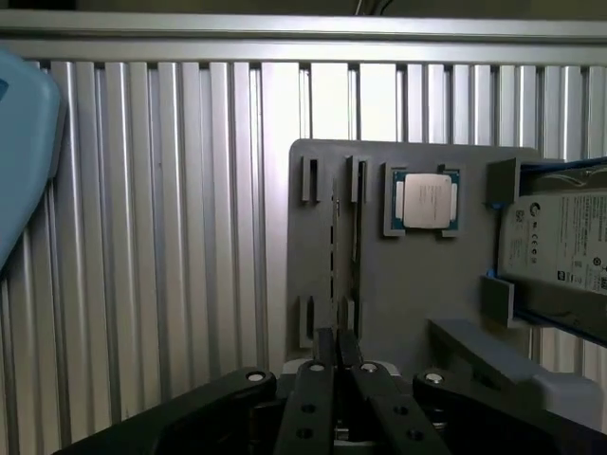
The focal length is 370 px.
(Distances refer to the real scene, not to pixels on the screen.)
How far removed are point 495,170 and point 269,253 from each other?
0.623 ft

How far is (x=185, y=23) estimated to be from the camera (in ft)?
0.956

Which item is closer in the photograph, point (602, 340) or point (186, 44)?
point (602, 340)

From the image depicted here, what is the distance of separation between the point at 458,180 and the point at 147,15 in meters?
0.276

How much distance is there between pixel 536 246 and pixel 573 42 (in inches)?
7.72

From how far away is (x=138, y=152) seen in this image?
296mm

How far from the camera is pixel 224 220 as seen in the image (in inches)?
11.85

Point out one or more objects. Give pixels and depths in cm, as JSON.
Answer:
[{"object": "square processor", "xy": [425, 201], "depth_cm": 28.6}, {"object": "ram", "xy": [335, 251], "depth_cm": 29.7}, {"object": "hard drive", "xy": [561, 247], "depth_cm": 23.7}, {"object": "matte gray fixture plate", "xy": [379, 285], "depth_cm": 30.1}, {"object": "desk", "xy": [172, 238], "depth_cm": 29.9}]

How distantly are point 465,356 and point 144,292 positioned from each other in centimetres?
24.3

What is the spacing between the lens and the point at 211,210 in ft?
0.986

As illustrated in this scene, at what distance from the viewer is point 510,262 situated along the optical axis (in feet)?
0.938

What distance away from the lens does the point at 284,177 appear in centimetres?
30.0

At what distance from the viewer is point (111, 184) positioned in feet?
0.968

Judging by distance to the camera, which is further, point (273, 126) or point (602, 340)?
point (273, 126)

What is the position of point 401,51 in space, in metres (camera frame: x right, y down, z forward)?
(0.081, -0.148, 0.305)

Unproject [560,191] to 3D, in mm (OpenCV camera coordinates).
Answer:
(166, -26, 239)

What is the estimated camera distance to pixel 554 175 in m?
0.244

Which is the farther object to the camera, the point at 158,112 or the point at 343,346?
the point at 158,112
